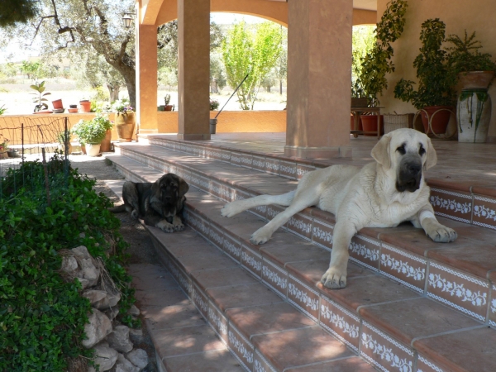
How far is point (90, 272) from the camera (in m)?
3.29
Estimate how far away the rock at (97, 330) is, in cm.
310.4
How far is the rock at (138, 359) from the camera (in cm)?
322.7
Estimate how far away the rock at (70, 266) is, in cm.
316.9
